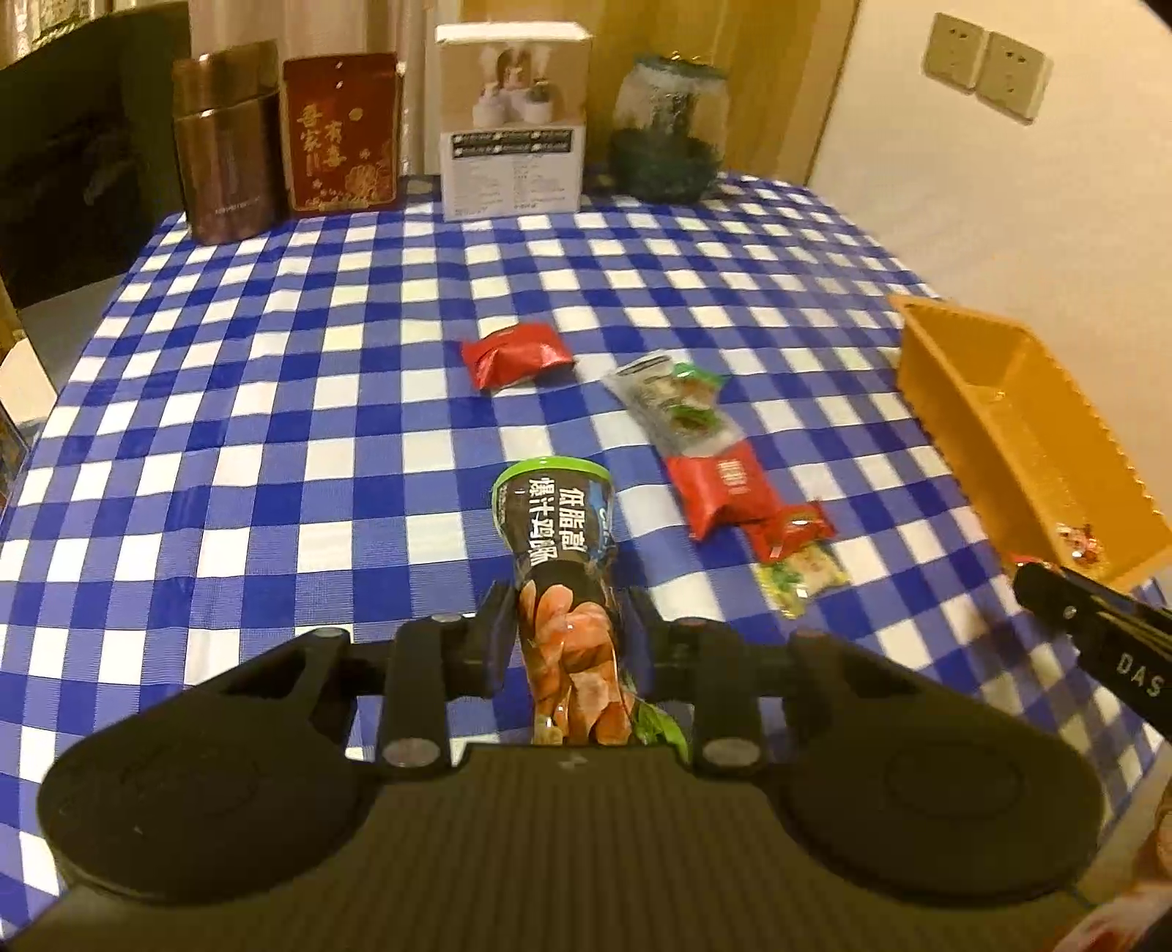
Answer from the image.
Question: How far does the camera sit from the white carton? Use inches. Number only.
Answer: 16.4

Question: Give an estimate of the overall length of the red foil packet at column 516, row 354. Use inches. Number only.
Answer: 2.4

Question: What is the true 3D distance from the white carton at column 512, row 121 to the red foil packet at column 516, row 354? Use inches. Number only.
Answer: 10.0

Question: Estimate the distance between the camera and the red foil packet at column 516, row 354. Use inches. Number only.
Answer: 12.7

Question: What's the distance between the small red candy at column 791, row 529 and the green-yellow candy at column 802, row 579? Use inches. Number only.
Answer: 1.0

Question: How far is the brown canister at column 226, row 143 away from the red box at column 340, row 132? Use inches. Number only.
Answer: 4.3

